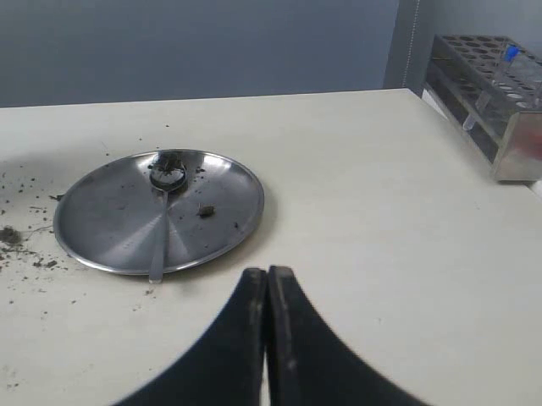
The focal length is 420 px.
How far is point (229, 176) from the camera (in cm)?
47.3
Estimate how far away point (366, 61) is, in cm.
96.5
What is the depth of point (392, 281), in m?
0.364
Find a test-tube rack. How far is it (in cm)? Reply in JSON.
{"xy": [491, 93], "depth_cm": 48.9}
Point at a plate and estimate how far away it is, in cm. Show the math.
Location: (110, 227)
Opposite edges: (64, 249), (254, 174)
Size in the image = sqrt((254 - 64)^2 + (249 - 174)^2) = 204 px
Actual size ≈ 20.0 cm
Distance = focal length * actual size / size in the image = 420 * 20.0 / 204 = 41.2 cm
